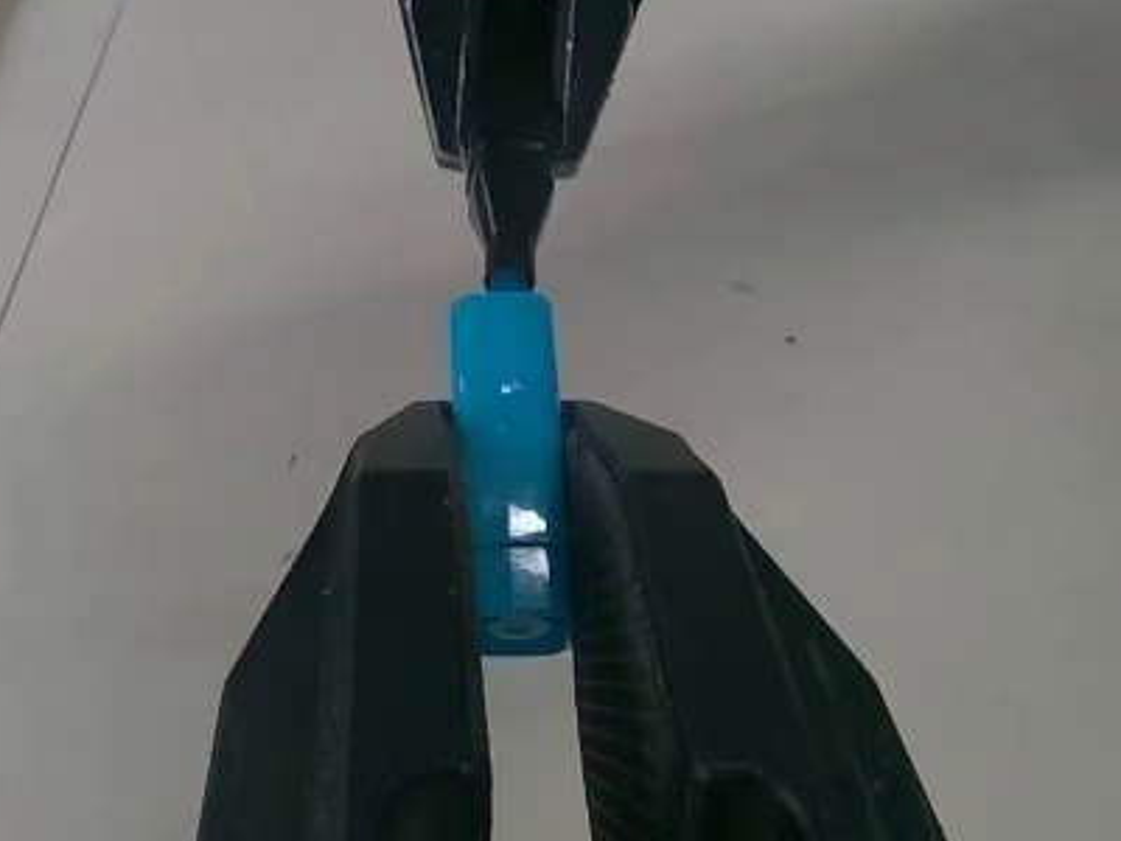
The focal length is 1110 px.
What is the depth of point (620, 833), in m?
0.072
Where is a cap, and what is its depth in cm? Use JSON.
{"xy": [508, 435], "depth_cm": 9.5}
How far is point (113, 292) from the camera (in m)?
0.317
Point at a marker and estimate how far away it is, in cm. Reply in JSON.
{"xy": [508, 192], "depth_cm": 11.3}
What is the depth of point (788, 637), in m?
0.068
